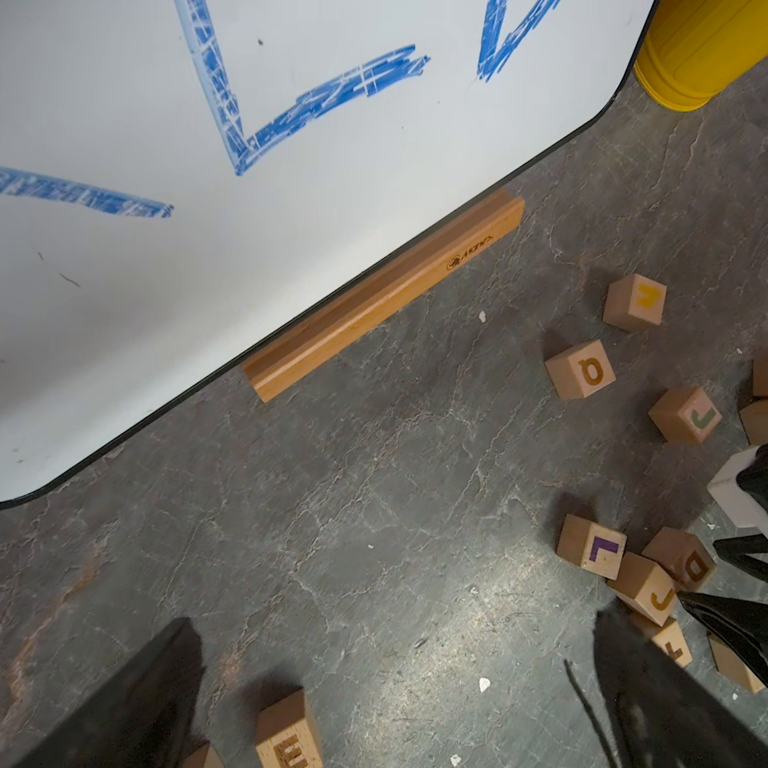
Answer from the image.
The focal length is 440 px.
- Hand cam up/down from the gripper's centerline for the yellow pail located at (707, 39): up
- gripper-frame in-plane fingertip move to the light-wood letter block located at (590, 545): 13cm to the right, then 14cm down
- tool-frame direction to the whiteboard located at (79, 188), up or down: up
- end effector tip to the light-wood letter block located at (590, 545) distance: 25cm
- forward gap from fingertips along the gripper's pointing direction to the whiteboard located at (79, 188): 8cm
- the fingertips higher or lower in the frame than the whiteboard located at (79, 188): lower
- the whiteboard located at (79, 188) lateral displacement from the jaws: 9cm to the left
